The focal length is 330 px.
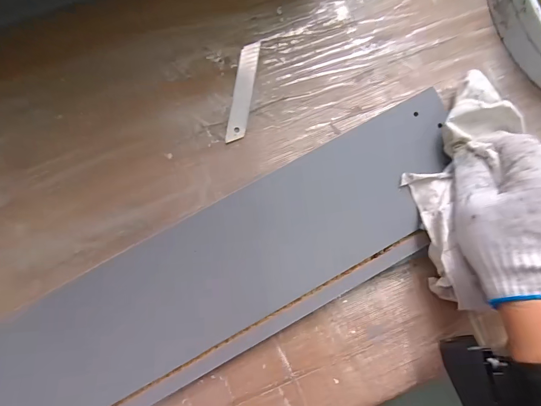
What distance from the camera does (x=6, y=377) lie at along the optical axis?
0.942ft

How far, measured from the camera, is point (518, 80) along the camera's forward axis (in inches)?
13.11

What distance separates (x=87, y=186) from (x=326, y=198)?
0.32 m

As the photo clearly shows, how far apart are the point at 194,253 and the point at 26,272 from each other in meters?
0.18

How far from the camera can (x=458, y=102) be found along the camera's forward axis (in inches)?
11.56

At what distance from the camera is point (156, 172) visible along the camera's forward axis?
1.017 ft

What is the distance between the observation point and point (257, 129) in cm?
31.6

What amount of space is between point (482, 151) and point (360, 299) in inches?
6.57

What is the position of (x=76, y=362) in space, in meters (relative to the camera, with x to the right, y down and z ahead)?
(-0.189, 0.156, 0.319)

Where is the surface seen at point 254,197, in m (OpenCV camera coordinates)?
(-0.023, -0.008, 0.468)

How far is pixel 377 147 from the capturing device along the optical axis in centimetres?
46.6

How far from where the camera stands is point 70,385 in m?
0.32

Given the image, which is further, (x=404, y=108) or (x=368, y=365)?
(x=404, y=108)

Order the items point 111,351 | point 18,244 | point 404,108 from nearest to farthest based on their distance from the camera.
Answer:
point 18,244, point 111,351, point 404,108

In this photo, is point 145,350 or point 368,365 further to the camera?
point 145,350

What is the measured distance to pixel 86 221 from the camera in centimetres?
30.3

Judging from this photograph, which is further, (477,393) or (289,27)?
(289,27)

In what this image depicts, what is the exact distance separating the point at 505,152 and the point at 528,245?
0.07 m

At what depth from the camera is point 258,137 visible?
0.32 metres

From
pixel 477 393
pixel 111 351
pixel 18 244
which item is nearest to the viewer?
pixel 477 393

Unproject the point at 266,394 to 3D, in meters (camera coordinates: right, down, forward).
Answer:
(-0.004, 0.175, 0.300)

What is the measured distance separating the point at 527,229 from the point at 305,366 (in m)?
0.21

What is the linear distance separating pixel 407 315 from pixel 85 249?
309 millimetres
